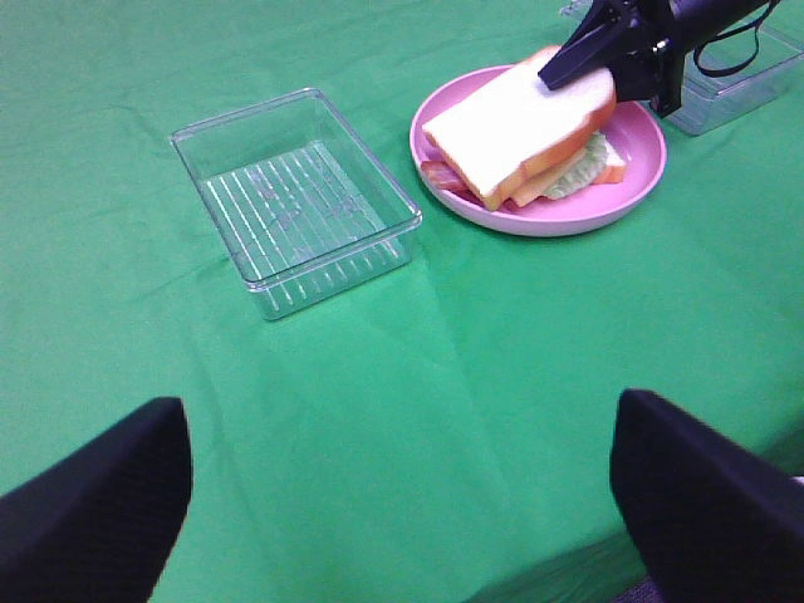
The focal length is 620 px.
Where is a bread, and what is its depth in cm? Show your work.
Location: (515, 128)
Edge pixels: (454, 170), (598, 69)
Span in the image = √((598 - 454)² + (170 - 69)²) = 176 px
Real span ≈ 13.1 cm
Distance = focal length × real span / span in the image = 620 × 13.1 / 176 = 46.1 cm
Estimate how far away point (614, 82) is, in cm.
47.3
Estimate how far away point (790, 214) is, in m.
0.500
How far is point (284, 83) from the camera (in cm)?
63.5
